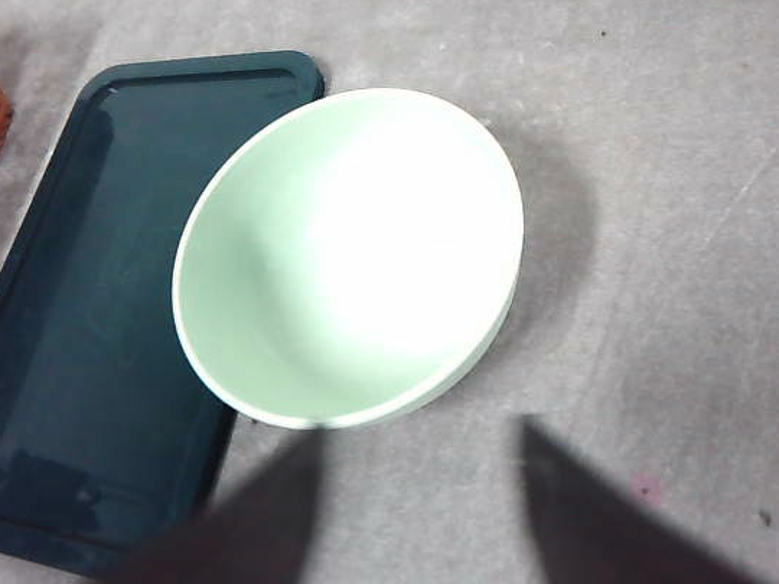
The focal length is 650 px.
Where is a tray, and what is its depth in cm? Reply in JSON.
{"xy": [87, 434], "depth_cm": 29.7}
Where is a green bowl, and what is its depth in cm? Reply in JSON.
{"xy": [346, 268], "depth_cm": 30.0}
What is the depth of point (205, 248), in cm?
26.8
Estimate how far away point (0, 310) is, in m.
0.343
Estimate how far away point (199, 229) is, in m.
0.268
